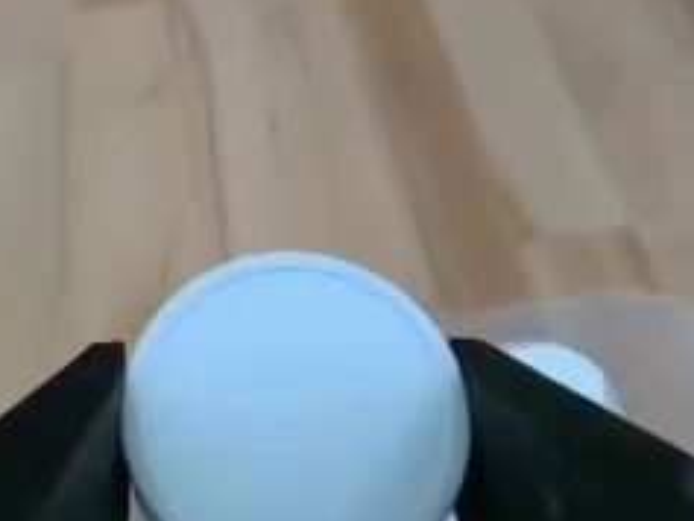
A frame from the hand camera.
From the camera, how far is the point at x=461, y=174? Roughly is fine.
~16 inches
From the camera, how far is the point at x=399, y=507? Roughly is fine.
~4 inches
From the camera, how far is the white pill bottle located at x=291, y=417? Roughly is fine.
~4 inches
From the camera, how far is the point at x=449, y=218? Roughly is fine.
~15 inches
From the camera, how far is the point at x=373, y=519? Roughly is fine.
~4 inches
